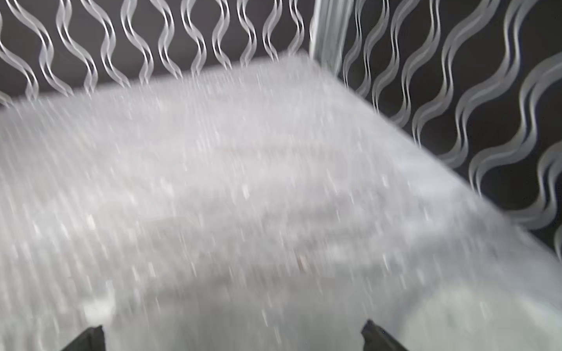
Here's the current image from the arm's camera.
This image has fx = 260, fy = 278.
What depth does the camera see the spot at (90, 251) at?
approximately 17 cm
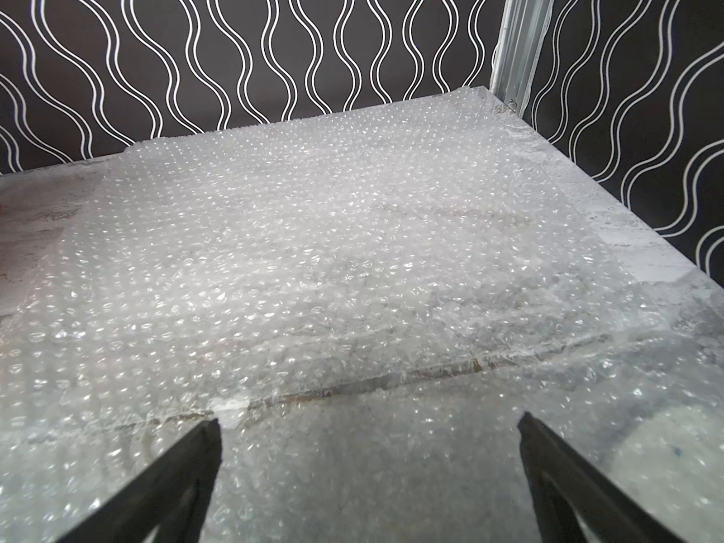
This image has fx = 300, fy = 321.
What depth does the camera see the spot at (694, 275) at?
approximately 19 cm
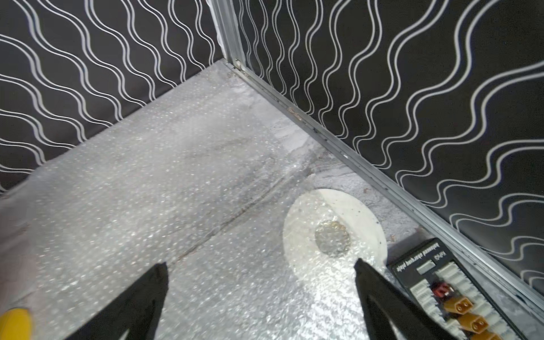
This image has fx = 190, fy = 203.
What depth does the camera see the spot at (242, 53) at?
approximately 46 cm
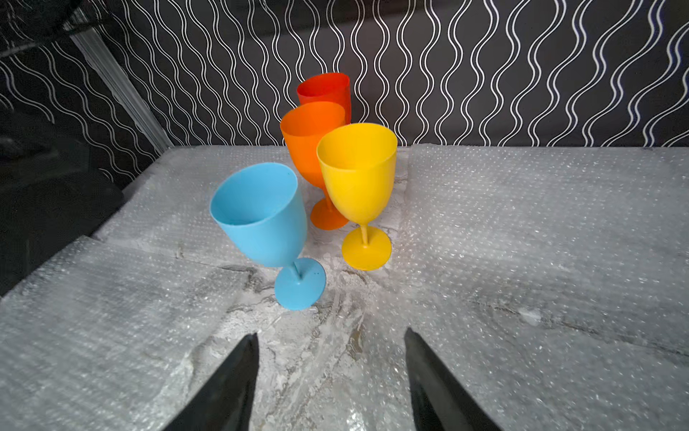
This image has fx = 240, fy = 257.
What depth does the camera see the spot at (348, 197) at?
approximately 25 cm
